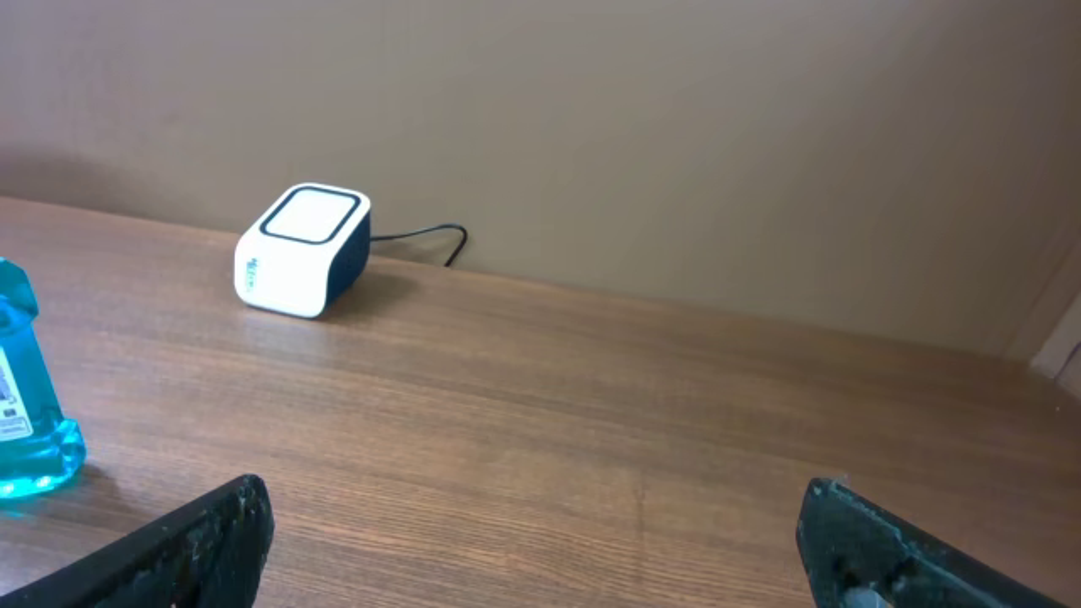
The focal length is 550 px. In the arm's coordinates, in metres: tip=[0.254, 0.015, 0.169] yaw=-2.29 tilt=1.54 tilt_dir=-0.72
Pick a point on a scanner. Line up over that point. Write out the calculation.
Scanner: at (304, 250)
Going straight down, the gripper lands: below the picture
Gap right in the picture ≈ -0.187 m
Gap up in the picture ≈ 0.375 m
Picture right, in the arm's axes = (cos(yaw), sin(yaw)) = (cos(-2.29), sin(-2.29)) = (-0.659, -0.752)
Picture up, in the arm's axes = (-sin(yaw), cos(yaw)) = (0.752, -0.659)
Move = gap right · picture right + gap up · picture up = -0.187 · (-0.659, -0.752) + 0.375 · (0.752, -0.659) = (0.405, -0.107) m
Goal = tip + move = (0.254, 0.015) + (0.405, -0.107) = (0.659, -0.092) m
Distance to move = √(0.405² + (-0.107)²) = 0.419 m
Lined up already (within 0.02 m)? 0.419 ≥ 0.02, so no
